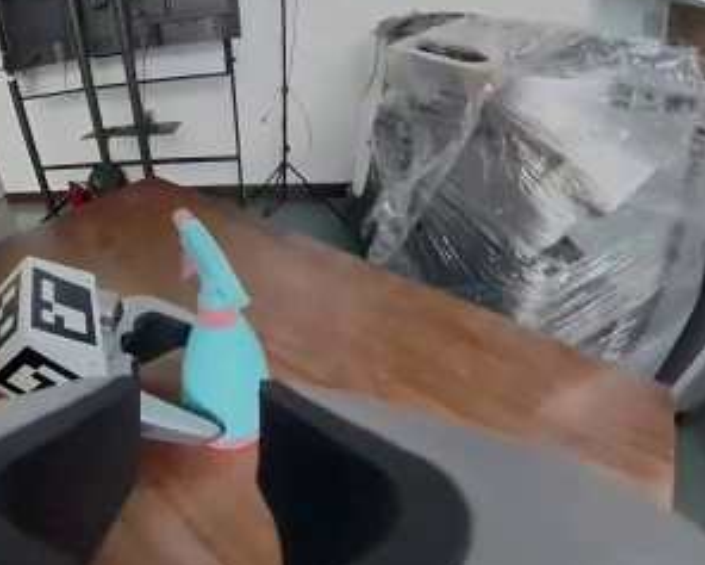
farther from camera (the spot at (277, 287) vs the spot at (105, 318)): the spot at (277, 287)
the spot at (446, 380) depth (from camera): 0.413 m
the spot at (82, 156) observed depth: 1.464 m
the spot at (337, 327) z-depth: 0.447 m
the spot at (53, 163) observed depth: 1.442 m
